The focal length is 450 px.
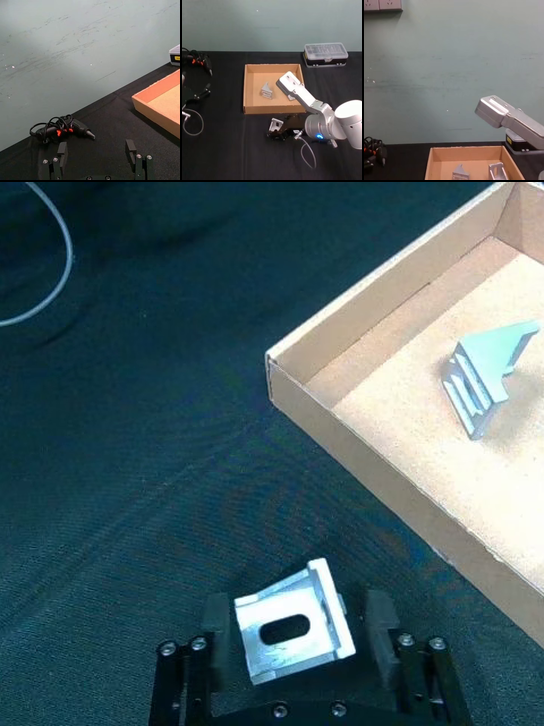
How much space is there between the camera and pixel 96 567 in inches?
8.15

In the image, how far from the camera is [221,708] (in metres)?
0.181

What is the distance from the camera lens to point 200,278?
28.8cm

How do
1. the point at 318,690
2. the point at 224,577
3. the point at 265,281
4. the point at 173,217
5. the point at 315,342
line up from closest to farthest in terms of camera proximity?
the point at 318,690 → the point at 224,577 → the point at 315,342 → the point at 265,281 → the point at 173,217

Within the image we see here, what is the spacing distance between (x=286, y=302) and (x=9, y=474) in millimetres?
186

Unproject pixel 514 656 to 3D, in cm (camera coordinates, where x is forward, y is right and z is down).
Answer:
(18.7, 10.2, 8.5)

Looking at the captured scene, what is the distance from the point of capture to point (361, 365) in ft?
0.833

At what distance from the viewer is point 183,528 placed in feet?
0.704

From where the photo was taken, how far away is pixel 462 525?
0.570 ft

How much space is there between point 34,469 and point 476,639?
226 mm

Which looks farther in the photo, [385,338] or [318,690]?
[385,338]

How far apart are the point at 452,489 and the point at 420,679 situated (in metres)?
0.116

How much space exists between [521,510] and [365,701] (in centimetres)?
11.5

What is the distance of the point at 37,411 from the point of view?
9.64 inches

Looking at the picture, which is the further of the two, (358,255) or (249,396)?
(358,255)

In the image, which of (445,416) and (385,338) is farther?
(385,338)

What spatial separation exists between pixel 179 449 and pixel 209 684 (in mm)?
133

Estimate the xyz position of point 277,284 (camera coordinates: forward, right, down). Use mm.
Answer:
(285, 3, -109)

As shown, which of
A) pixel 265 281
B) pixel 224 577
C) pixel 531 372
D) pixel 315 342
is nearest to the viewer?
pixel 224 577

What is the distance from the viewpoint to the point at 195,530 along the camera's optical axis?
0.214 m

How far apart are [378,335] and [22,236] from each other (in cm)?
25.4

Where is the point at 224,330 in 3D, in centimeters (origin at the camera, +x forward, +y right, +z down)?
(26.9, -2.9, -7.4)

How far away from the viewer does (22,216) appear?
31.5 cm
